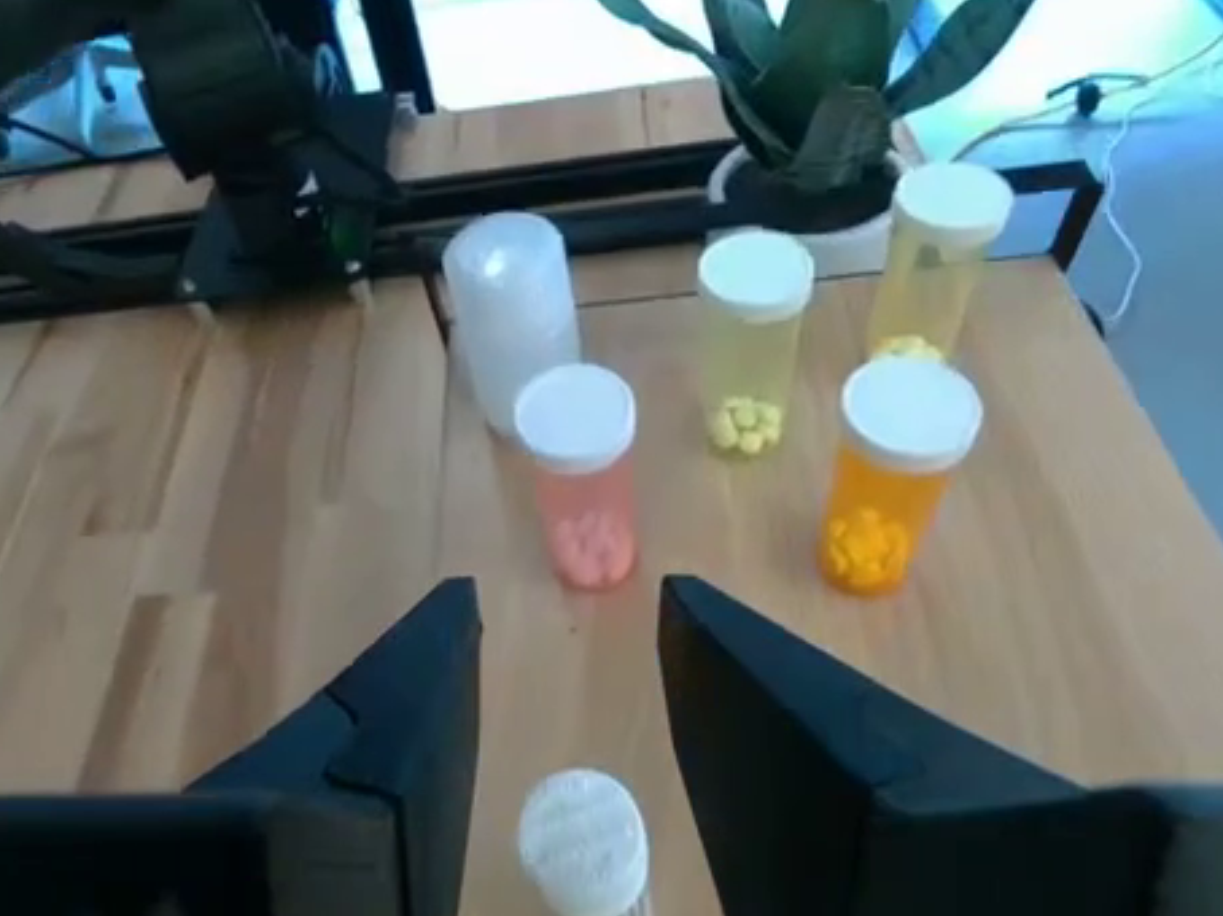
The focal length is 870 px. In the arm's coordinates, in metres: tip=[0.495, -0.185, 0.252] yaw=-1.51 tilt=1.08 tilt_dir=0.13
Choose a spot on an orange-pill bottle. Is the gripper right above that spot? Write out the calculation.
Orange-pill bottle: pixel (893, 475)
Spot straight below the gripper: below the image
Offset right in the image: about 0.064 m
Offset up in the image: about 0.056 m
Image right, in the arm's axes = (cos(yaw), sin(yaw)) = (cos(-1.51), sin(-1.51)) = (0.061, -0.998)
Image up, in the arm's axes = (-sin(yaw), cos(yaw)) = (0.998, 0.061)
Move = offset right * image right + offset up * image up = 0.064 * (0.061, -0.998) + 0.056 * (0.998, 0.061) = (0.060, -0.060) m
Target = tip + move = (0.495, -0.185) + (0.060, -0.060) = (0.555, -0.245) m
Length of the move = sqrt(0.060^2 + (-0.060)^2) = 0.085 m
Lined up (within 0.02 m)? 0.085 >= 0.02, so no
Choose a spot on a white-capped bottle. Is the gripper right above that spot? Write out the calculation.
White-capped bottle: pixel (583, 844)
Spot straight below the gripper: below the image
Offset right in the image: about -0.003 m
Offset up in the image: about -0.016 m (measured in the arm's xy plane; from this camera angle, the point appears above the landing spot)
Image right, in the arm's axes = (cos(yaw), sin(yaw)) = (cos(-1.51), sin(-1.51)) = (0.061, -0.998)
Image up, in the arm's axes = (-sin(yaw), cos(yaw)) = (0.998, 0.061)
Move = offset right * image right + offset up * image up = -0.003 * (0.061, -0.998) + (-0.016) * (0.998, 0.061) = (-0.016, 0.002) m
Target = tip + move = (0.495, -0.185) + (-0.016, 0.002) = (0.479, -0.183) m
Length of the move = sqrt((-0.016)^2 + 0.002^2) = 0.016 m
Lined up (within 0.02 m)? 0.016 < 0.02, so yes
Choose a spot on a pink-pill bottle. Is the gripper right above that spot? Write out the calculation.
Pink-pill bottle: pixel (577, 475)
Spot straight below the gripper: below the image
Offset right in the image: about 0.000 m
Offset up in the image: about 0.063 m
Image right, in the arm's axes = (cos(yaw), sin(yaw)) = (cos(-1.51), sin(-1.51)) = (0.061, -0.998)
Image up, in the arm's axes = (-sin(yaw), cos(yaw)) = (0.998, 0.061)
Move = offset right * image right + offset up * image up = 0.000 * (0.061, -0.998) + 0.063 * (0.998, 0.061) = (0.063, 0.004) m
Target = tip + move = (0.495, -0.185) + (0.063, 0.004) = (0.558, -0.181) m
Length of the move = sqrt(0.063^2 + 0.004^2) = 0.063 m
Lined up (within 0.02 m)? 0.063 >= 0.02, so no
